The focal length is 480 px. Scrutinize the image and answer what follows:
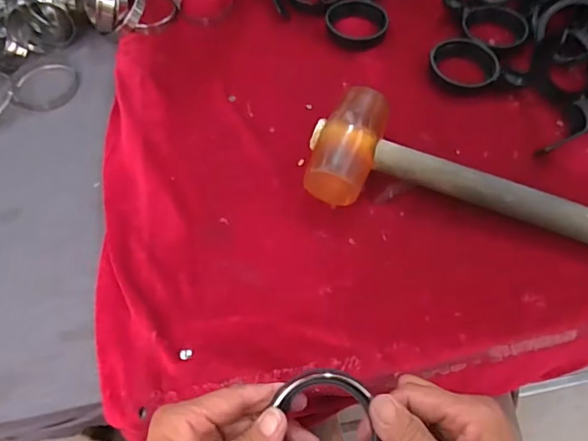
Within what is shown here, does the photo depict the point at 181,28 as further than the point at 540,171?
Yes

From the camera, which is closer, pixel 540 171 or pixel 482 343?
pixel 482 343

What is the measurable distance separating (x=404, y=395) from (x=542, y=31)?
440 millimetres

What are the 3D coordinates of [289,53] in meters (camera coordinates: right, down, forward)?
(-0.005, -0.189, 0.542)

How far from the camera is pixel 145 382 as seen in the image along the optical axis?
36.4cm

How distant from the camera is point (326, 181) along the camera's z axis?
0.414 m

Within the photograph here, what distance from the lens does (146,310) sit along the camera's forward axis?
0.389 metres

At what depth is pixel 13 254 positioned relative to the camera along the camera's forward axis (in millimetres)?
436

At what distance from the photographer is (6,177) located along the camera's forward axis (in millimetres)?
482

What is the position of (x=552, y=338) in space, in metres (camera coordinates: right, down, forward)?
(0.208, 0.095, 0.385)

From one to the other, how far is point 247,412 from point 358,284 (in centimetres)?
15.1

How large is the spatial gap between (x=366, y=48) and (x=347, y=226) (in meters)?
0.229

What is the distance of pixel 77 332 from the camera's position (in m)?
0.402

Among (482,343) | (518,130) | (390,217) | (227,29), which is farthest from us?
(227,29)

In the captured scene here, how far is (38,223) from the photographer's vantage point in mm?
457

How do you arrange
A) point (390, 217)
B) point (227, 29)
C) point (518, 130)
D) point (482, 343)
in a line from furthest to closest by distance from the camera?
1. point (227, 29)
2. point (518, 130)
3. point (390, 217)
4. point (482, 343)

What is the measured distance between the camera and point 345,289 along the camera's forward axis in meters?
0.404

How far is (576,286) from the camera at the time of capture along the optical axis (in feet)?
1.305

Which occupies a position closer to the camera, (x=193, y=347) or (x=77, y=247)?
(x=193, y=347)

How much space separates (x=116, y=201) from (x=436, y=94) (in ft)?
1.116

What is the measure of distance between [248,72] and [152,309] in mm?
283

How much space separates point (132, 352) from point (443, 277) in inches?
10.23

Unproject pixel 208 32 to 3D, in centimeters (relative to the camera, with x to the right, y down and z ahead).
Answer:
(-10.0, -22.2, 56.2)
